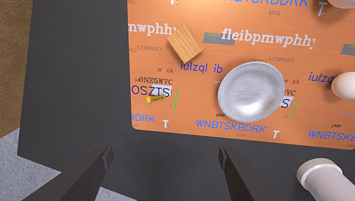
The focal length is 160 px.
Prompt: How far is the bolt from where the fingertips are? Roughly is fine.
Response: Around 21 cm.

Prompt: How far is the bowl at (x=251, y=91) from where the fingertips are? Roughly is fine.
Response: Around 26 cm.

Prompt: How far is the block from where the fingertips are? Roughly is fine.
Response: Around 20 cm.

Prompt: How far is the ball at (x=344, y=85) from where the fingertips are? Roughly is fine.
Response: Around 34 cm.

